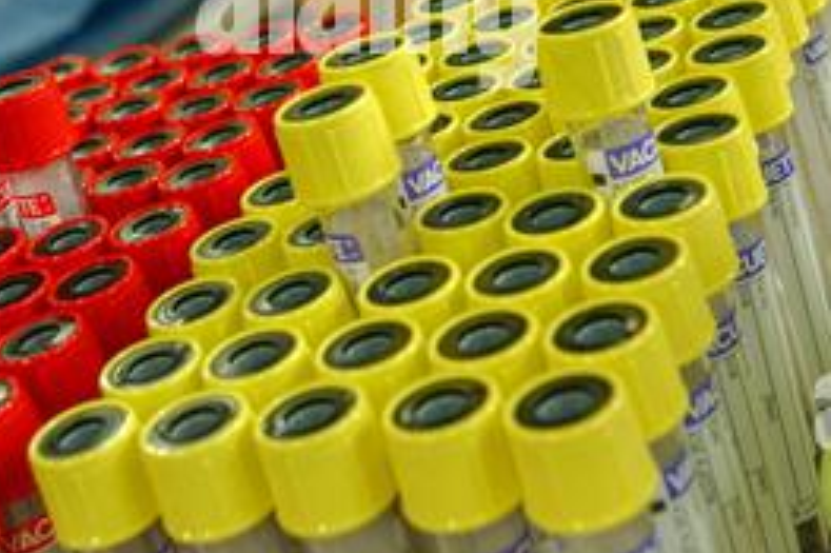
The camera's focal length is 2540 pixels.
Question: From this photo, how wide is the yellow tube cap at (579, 453)? Round it.
Answer: roughly 0.02 m

Question: How far is the blood collection tube at (721, 434) from where the picture was taken? Round it.
Answer: roughly 0.39 m

